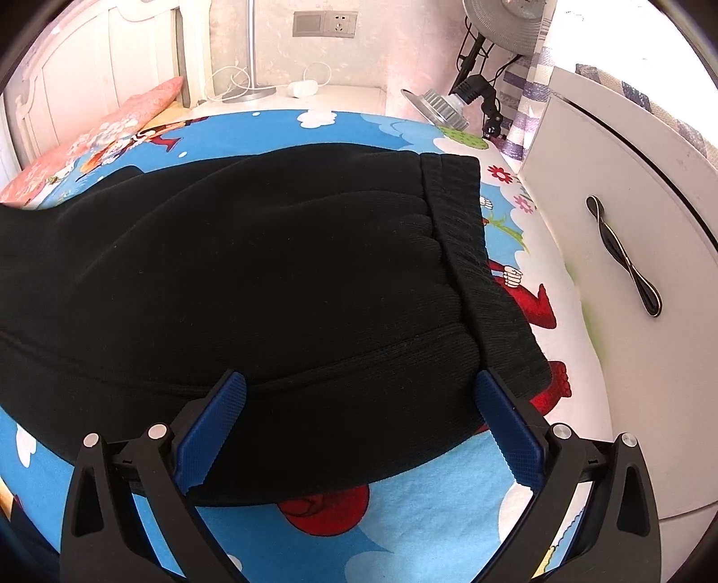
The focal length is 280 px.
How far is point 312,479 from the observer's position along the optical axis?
0.097 metres

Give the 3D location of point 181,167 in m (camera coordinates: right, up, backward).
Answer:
(-0.151, 0.110, -0.179)

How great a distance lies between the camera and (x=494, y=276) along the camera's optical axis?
0.183m

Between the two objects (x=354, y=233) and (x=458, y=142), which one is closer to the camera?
(x=354, y=233)

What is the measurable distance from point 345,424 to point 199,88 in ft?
2.980

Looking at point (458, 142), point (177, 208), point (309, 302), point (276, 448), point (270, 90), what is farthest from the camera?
point (270, 90)

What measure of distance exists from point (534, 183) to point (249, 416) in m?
0.359

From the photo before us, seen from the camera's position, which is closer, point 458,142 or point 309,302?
point 309,302

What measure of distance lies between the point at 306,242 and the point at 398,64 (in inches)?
28.75

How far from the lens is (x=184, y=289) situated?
0.420 feet

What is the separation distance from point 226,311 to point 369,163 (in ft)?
0.430

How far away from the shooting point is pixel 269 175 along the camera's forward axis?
16.5cm

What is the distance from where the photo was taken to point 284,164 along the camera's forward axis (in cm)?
16.9

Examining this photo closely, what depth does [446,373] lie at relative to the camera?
11.7cm

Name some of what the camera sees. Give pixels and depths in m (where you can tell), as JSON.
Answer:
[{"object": "clamp lamp", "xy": [448, 107], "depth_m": 0.404}, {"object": "bright blue cartoon-print bedsheet", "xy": [404, 506], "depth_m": 0.099}, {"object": "white cabinet door", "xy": [628, 268]}, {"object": "black fleece pants", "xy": [251, 287], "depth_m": 0.130}]

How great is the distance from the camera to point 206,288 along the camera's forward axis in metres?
0.129

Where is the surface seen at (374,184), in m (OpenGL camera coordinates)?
(0.009, 0.073, -0.167)

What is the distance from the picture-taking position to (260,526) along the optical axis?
0.086 metres
